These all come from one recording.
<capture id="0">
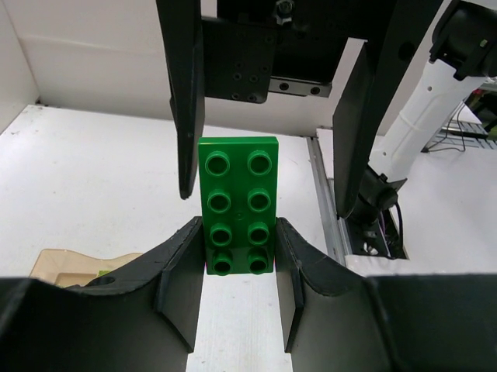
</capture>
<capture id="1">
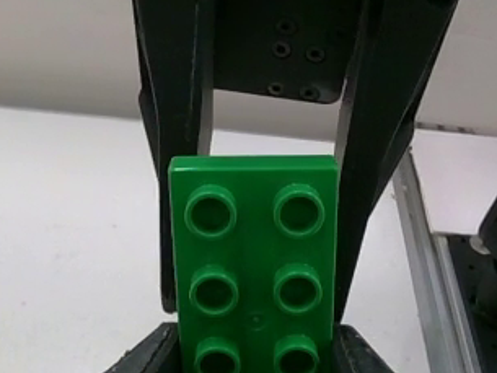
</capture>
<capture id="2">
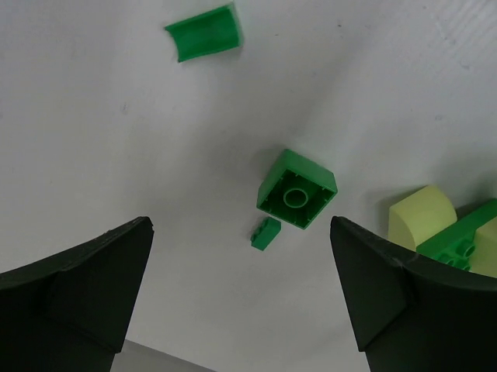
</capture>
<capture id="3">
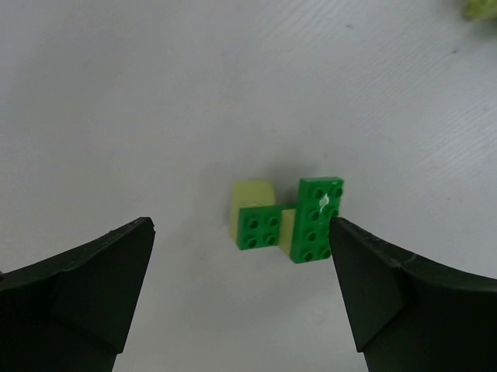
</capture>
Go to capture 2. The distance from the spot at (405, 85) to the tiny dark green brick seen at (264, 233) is 116 millimeters.
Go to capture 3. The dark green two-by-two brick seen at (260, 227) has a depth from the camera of 232 millimeters.
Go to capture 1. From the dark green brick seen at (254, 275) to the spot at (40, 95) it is 768 millimeters.
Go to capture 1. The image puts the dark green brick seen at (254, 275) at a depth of 123 millimeters.
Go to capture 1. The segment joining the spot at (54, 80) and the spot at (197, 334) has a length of 745 millimeters.
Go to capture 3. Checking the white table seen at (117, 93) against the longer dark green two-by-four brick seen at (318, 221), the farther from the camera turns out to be the white table.
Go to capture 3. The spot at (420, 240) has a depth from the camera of 250 millimeters.
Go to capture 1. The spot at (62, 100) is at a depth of 837 millimeters.
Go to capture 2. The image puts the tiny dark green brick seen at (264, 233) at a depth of 200 millimeters.
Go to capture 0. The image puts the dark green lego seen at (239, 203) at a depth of 126 millimeters.
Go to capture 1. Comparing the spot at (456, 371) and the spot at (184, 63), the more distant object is the spot at (456, 371).
